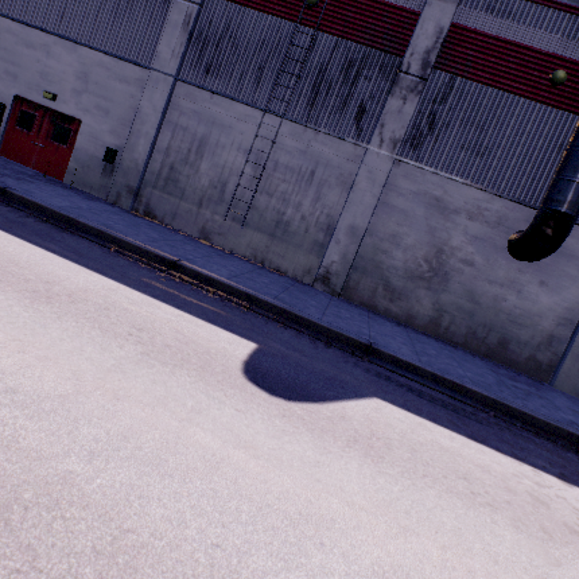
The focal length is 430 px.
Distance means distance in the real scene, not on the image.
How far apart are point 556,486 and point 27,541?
7222 mm

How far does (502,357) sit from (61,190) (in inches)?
599

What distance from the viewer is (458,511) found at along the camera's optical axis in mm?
5134

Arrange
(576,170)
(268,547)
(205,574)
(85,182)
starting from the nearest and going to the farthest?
(205,574), (268,547), (576,170), (85,182)

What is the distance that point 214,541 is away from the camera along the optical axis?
133 inches

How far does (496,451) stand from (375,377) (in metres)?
2.35

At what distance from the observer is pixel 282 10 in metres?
13.6

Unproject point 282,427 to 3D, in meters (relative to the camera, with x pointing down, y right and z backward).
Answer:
(1.65, -0.09, -5.38)

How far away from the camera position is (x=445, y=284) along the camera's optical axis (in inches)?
548

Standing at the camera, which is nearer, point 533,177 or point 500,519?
point 500,519

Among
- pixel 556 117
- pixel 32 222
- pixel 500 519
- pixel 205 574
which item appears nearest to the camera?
pixel 205 574

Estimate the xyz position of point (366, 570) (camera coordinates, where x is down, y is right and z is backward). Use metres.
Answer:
(2.27, 0.63, -3.72)

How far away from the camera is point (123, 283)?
823 centimetres

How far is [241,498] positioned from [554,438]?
7.89 meters

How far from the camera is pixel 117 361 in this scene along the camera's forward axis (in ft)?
17.6

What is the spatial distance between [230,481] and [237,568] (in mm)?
902

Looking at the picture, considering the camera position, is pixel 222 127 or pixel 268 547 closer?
pixel 268 547

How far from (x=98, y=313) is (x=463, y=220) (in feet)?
36.9

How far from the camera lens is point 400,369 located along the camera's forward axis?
9624mm

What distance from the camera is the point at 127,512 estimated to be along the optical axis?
3324 mm

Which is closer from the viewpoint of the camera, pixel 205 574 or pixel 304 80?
pixel 205 574

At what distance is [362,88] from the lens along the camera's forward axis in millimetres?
13517

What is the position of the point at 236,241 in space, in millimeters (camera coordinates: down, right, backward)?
(-1711, -1847, -14903)
